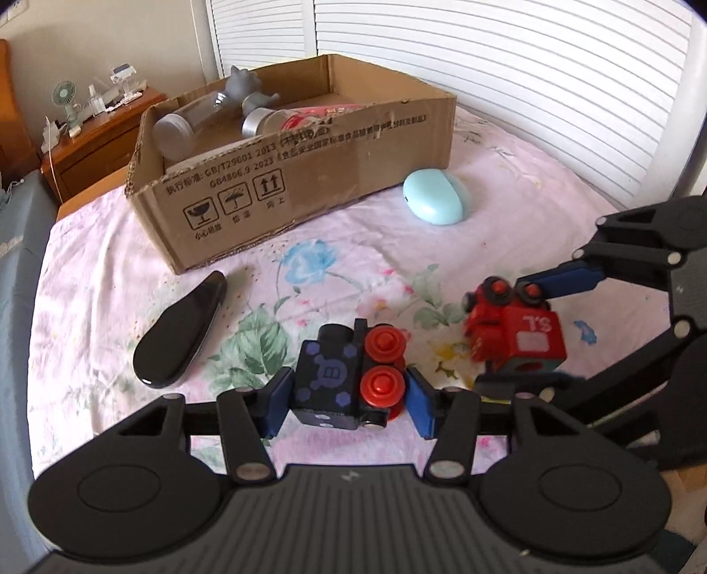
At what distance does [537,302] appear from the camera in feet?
0.504

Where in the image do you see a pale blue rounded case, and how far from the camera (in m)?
(438,197), 0.223 m

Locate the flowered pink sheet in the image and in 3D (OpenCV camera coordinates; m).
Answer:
[354, 265], at (0.002, -0.020, 0.212)

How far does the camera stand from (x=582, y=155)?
14.43 inches

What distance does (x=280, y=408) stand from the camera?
11.8 centimetres

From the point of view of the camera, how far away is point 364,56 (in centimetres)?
55.4

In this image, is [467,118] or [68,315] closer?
[68,315]

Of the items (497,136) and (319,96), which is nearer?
(497,136)

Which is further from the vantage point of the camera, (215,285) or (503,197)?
(503,197)

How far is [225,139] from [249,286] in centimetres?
21.7

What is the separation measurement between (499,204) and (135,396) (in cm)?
30.0

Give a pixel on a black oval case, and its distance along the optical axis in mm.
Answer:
(181, 331), 173 mm

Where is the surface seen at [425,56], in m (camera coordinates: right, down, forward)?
(0.134, -0.429, 0.461)

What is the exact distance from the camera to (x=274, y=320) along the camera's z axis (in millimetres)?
188

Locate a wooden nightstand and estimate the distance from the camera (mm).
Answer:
(93, 133), 661 mm

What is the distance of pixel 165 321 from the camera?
178mm

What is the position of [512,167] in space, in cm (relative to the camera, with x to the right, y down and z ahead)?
(16.1, -12.9, 28.2)

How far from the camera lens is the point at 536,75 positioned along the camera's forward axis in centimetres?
34.3

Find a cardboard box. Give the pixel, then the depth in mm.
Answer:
[301,177], 206 mm

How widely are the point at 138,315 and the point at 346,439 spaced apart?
6.38 inches

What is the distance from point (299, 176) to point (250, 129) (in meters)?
0.090

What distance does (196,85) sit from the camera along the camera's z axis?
43.89 inches
